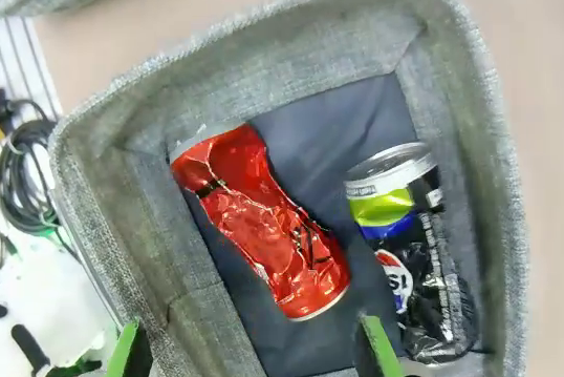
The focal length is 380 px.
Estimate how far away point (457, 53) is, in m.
0.145
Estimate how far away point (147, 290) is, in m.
0.234
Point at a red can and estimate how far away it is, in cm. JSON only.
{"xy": [296, 254], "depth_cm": 21.2}
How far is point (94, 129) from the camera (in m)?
0.201
